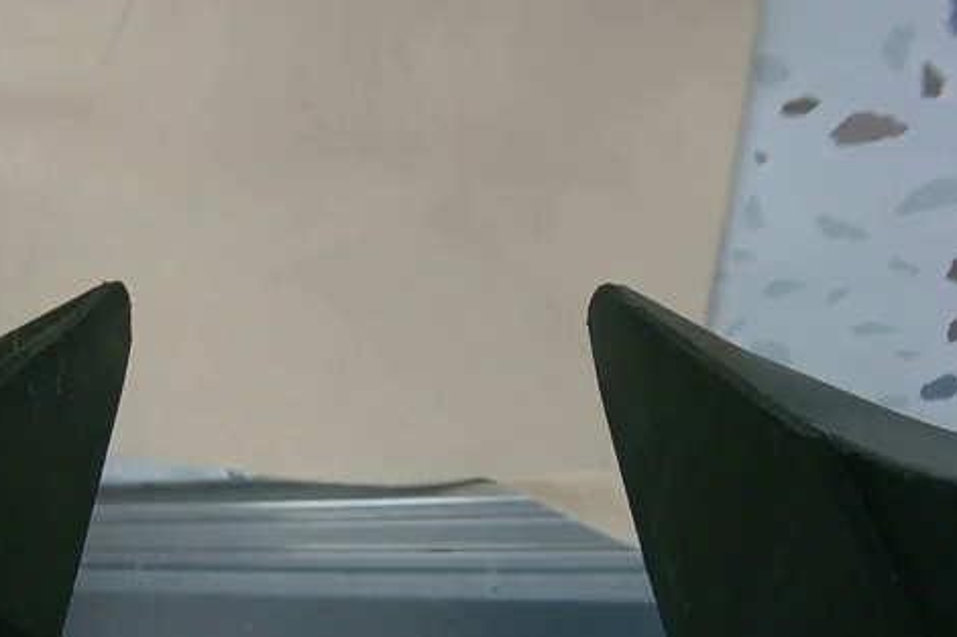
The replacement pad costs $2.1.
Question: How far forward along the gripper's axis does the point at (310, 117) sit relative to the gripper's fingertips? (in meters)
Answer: 0.132 m

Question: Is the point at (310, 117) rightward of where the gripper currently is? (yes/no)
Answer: no

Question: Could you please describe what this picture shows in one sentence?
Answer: Two dark gripper fingers reach over a plain beige surface, with a white speckled surface on the right and a ridged grey metallic-looking part along the bottom.

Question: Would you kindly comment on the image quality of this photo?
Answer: The image is somewhat soft and lacks fine detail.

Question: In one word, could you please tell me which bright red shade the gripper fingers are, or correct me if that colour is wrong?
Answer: Black

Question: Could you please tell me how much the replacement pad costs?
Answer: The replacement pad costs $2.1.

